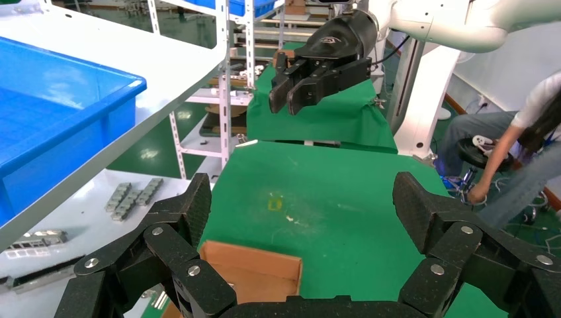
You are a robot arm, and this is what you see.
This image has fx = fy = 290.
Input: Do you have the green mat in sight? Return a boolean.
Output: True
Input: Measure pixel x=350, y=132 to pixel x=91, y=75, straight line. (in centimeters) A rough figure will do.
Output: Around 121 centimeters.
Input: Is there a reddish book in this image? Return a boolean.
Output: False
